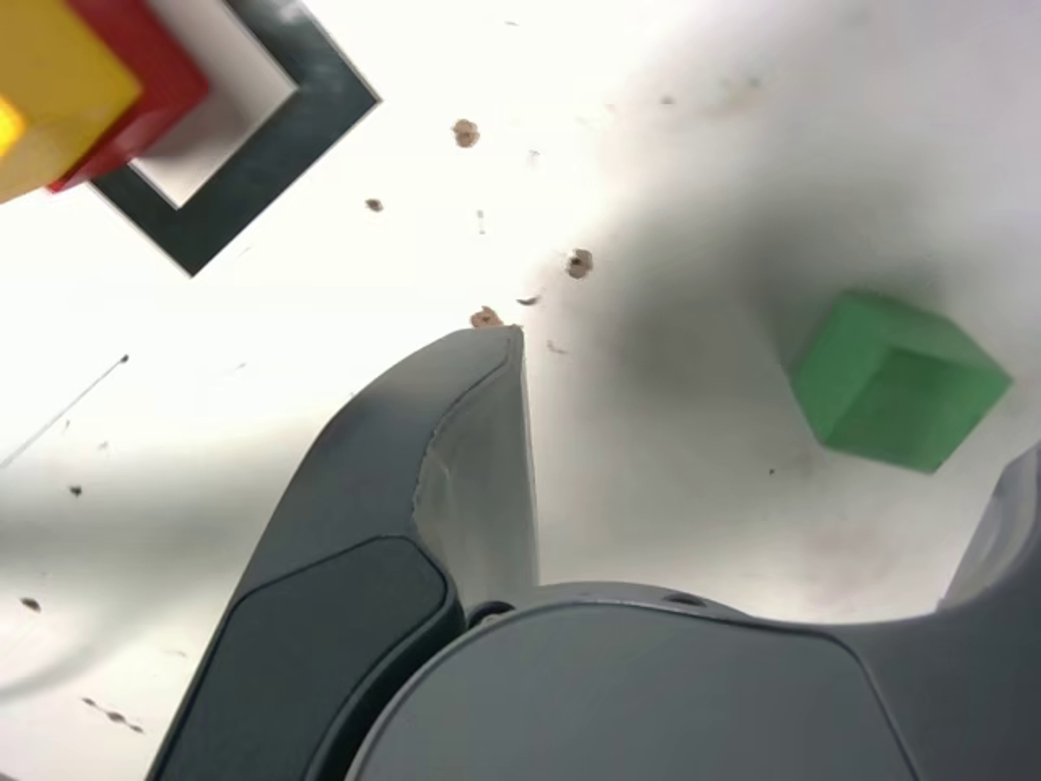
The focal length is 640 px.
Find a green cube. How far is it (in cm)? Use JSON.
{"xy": [897, 379], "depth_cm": 18.7}
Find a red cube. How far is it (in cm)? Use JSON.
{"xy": [150, 74], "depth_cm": 16.8}
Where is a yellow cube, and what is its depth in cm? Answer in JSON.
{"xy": [49, 91], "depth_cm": 13.4}
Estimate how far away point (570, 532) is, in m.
0.288
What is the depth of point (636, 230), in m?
0.207
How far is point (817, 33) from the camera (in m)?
0.172
